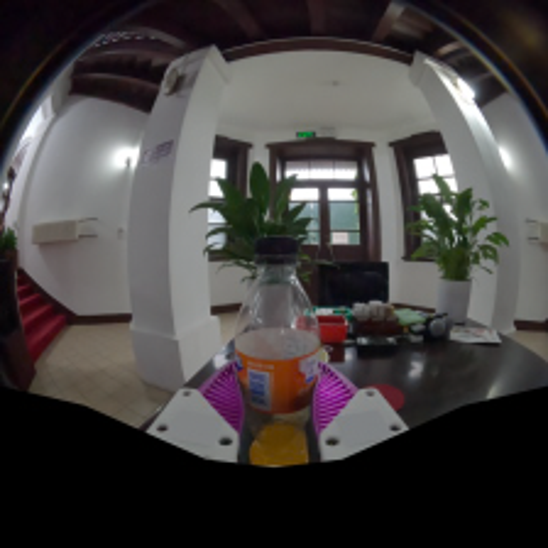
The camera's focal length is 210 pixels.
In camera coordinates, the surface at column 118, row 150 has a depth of 2.22 m.
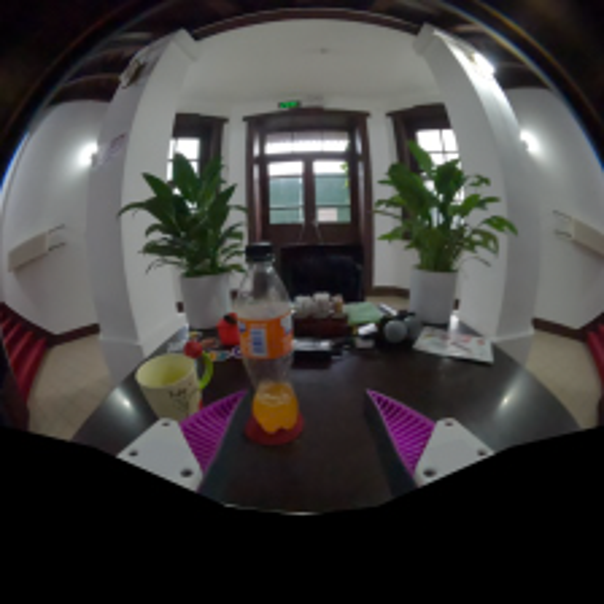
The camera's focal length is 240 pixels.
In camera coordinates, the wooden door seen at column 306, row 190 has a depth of 3.49 m.
